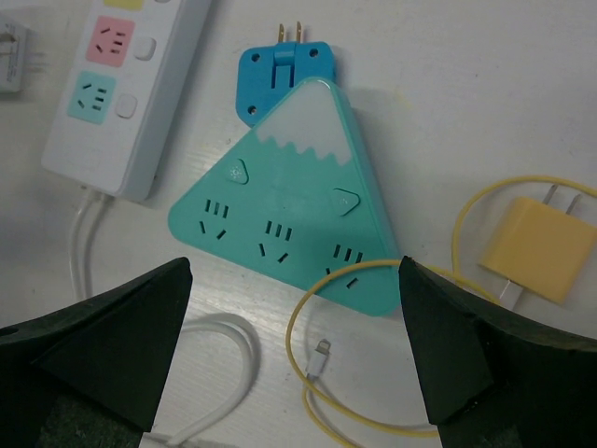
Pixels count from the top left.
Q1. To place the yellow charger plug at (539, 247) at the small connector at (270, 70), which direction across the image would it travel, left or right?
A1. Left

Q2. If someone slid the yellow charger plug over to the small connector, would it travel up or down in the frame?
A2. Up

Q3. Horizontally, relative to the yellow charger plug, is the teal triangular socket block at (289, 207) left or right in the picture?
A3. Left

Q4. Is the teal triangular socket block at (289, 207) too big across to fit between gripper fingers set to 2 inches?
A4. Yep

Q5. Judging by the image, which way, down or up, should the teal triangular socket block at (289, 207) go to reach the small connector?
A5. Up

